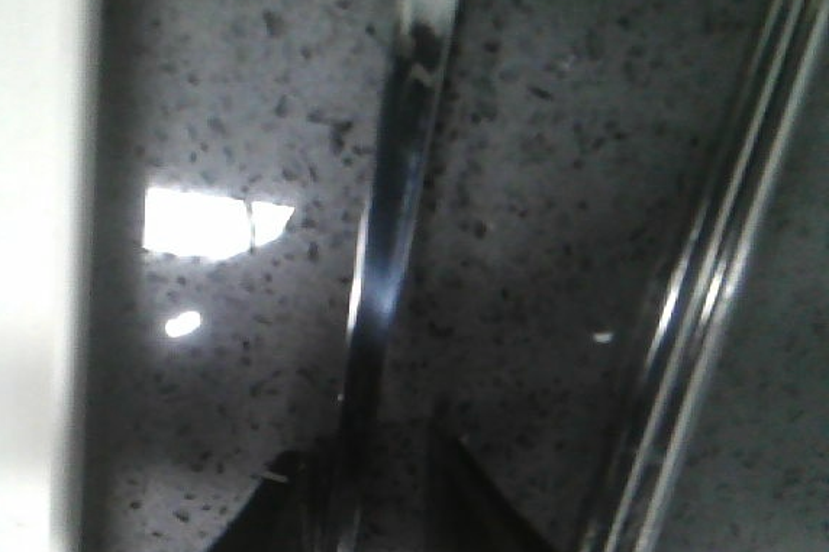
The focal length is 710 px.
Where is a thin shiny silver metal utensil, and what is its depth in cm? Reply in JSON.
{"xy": [628, 506], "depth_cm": 12.8}
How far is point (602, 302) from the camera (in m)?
0.116
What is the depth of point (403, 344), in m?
0.118
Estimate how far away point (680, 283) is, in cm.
11.4
